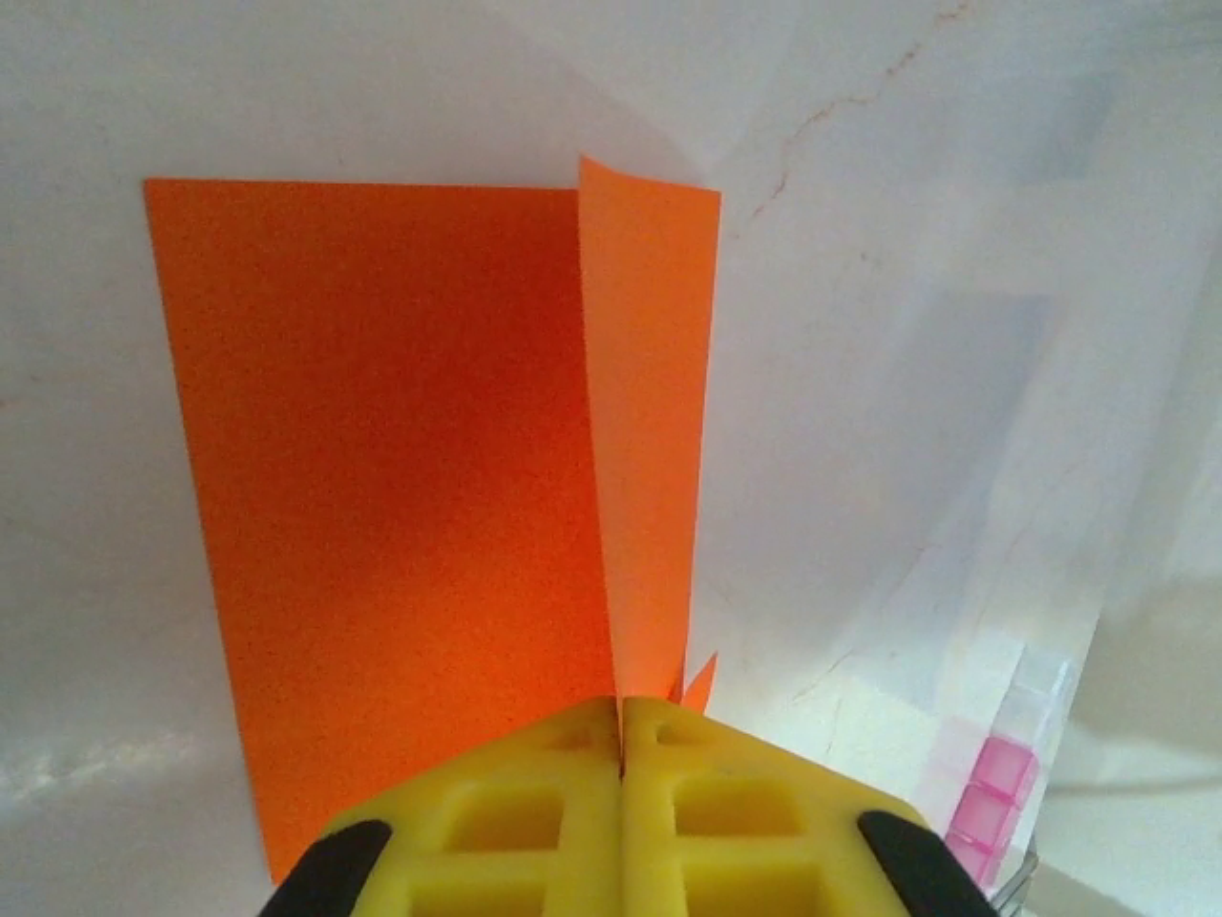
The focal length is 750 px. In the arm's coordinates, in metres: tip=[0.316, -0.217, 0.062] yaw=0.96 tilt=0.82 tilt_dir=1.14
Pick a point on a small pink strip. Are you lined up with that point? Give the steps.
Small pink strip: at (978, 803)
Going straight down, the gripper lands at: (429, 618)
Error right in the image ~ 0.312 m
Error up in the image ~ -0.247 m
Image right, in the arm's axes = (cos(yaw), sin(yaw)) = (cos(0.96), sin(0.96)) = (0.574, 0.819)
Image up, in the arm's axes = (-sin(yaw), cos(yaw)) = (-0.819, 0.574)
Move = error right * image right + error up * image up = 0.312 * (0.574, 0.819) + (-0.247) * (-0.819, 0.574) = (0.381, 0.114) m
New position = tip + move = (0.316, -0.217) + (0.381, 0.114) = (0.697, -0.103) m
Distance to move = sqrt(0.381**2 + 0.114**2) = 0.398 m
Lined up (within 0.02 m)? 0.398 >= 0.02, so no
